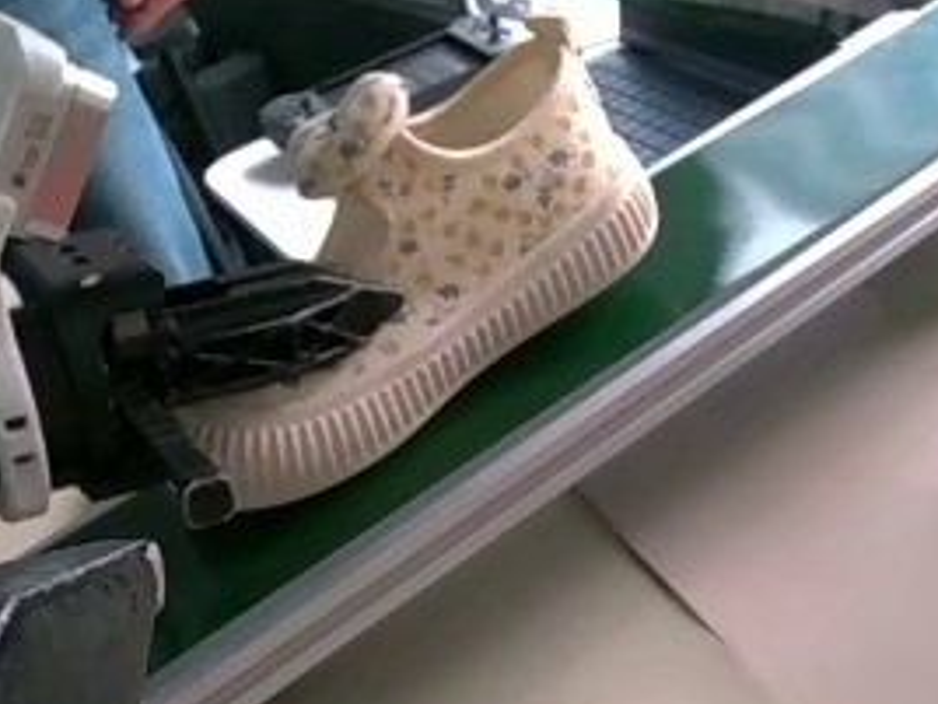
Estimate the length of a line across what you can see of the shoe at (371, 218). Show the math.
Physical size ~ 8.3 cm
Edge pixels: (304, 118), (475, 375)
Apparent size = sqrt((475 - 304)**2 + (375 - 118)**2) = 309 px
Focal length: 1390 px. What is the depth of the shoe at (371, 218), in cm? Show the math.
Depth = focal length * physical size / apparent size = 1390 * 8.3 / 309 = 37.3 cm
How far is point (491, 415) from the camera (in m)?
0.371
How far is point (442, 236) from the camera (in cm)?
37.7
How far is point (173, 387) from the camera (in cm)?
35.0
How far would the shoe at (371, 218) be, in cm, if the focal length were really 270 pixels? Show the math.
Depth = focal length * physical size / apparent size = 270 * 8.3 / 309 = 7.3 cm
